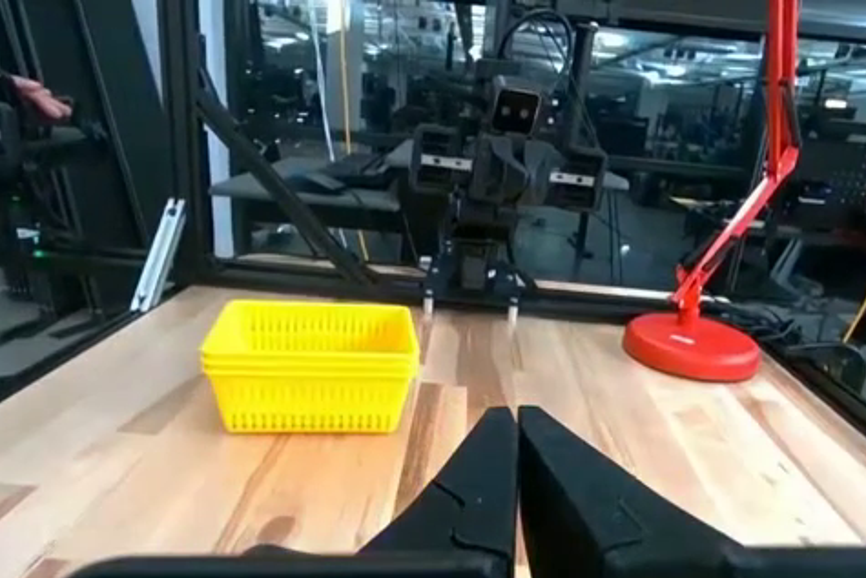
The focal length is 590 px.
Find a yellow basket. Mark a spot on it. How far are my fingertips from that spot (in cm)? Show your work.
Where the fingertips would meet: pixel (521, 427), depth ≈ 10.9 cm
Yellow basket: pixel (309, 363), depth ≈ 41.7 cm
Ahead = object depth − fingertip depth = 41.7 − 10.9 = 30.8 cm
Right of the fingertips ≈ -12.1 cm
Down from the fingertips ≈ 0.7 cm
Distance = √(ahead² + right² + down²) = √(30.8² + (-12.1)² + 0.7²) = 33.1 cm
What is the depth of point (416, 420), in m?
0.49
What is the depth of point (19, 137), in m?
0.71
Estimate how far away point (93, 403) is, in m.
0.47
